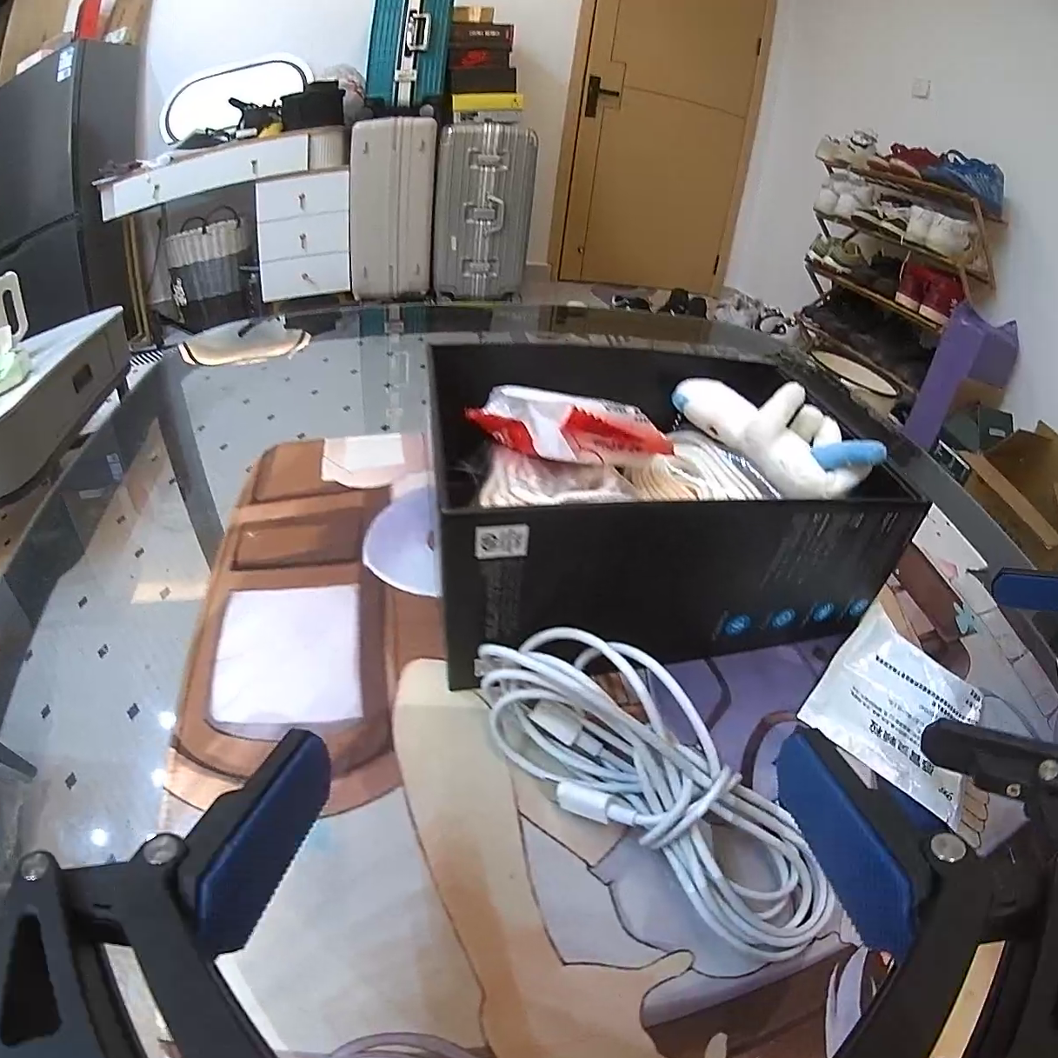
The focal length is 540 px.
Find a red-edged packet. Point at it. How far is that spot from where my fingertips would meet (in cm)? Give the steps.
Where the fingertips would meet: at (555, 717), depth ≈ 13.1 cm
Red-edged packet: at (532, 422), depth ≈ 19.1 cm
Forward = object depth - fingertip depth = 19.1 - 13.1 = 6.0 cm
Right of the fingertips ≈ -0.8 cm
Down from the fingertips ≈ -9.2 cm
Straight-line distance = √(forward² + right² + down²) = √(6.0² + (-0.8)² + (-9.2)²) = 11.0 cm
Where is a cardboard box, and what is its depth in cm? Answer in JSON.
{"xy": [668, 578], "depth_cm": 15.7}
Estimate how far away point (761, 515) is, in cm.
14.8
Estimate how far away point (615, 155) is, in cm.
180.9
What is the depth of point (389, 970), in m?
0.106
